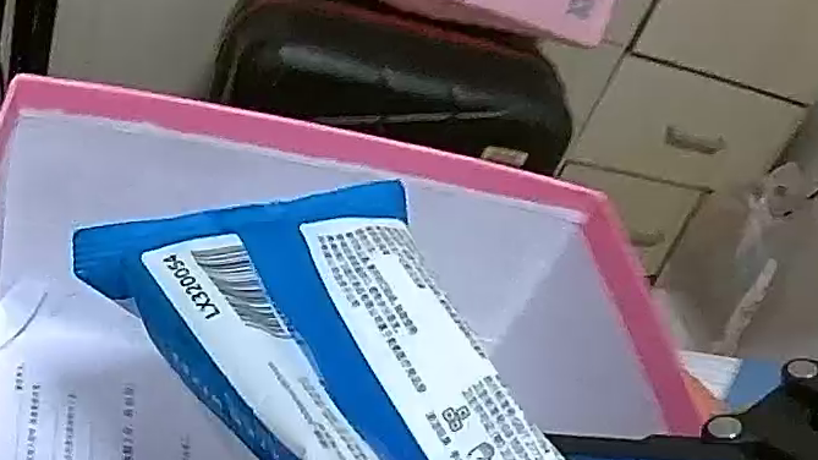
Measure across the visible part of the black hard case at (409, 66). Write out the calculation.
Actual size ≈ 36.0 cm
Edge pixels: (223, 26), (568, 101)
Size in pixels = √((568 − 223)² + (101 − 26)²) = 353 px
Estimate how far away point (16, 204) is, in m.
0.273
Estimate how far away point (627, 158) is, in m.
1.272
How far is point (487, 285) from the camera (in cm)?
33.9
